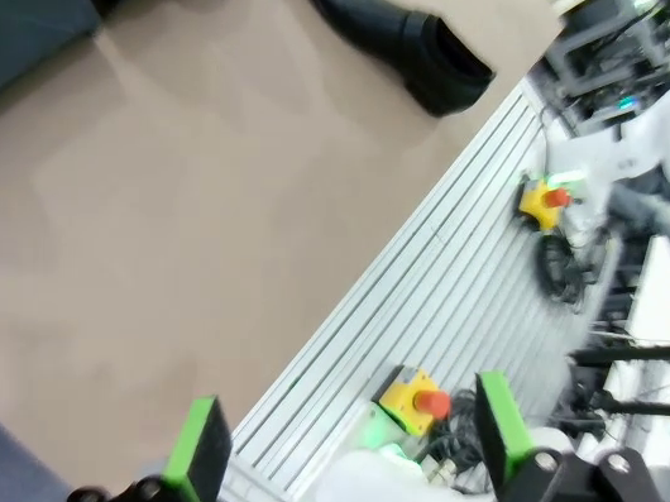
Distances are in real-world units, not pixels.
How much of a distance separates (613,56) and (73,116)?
294.0 centimetres

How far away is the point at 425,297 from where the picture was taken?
736mm

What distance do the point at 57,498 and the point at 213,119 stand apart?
116.2cm

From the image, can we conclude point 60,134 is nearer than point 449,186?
Yes

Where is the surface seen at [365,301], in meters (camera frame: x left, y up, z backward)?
(-0.046, -0.075, -0.676)

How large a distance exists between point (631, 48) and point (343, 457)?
2.788m

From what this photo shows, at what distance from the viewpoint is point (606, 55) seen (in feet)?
7.594

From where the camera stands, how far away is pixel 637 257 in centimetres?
254.0

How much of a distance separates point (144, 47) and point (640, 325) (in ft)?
3.741

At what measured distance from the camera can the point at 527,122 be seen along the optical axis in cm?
95.5

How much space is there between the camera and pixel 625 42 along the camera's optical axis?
2164 millimetres

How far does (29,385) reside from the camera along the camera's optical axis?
32.1 cm

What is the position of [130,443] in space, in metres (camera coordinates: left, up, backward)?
(0.184, -0.171, -0.359)

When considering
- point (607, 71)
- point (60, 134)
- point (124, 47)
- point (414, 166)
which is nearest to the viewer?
point (60, 134)

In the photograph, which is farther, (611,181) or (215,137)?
(611,181)

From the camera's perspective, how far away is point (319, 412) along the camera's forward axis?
0.614 meters

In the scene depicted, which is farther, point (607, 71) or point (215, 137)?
point (607, 71)

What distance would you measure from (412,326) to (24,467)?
3.596 feet

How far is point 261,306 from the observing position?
443 millimetres

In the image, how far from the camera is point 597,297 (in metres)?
1.009

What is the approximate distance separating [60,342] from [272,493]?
36.6cm

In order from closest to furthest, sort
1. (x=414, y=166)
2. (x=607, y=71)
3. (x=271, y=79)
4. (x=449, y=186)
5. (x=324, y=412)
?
1. (x=271, y=79)
2. (x=414, y=166)
3. (x=324, y=412)
4. (x=449, y=186)
5. (x=607, y=71)

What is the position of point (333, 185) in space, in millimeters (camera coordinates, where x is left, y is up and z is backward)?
(2, 73, -505)
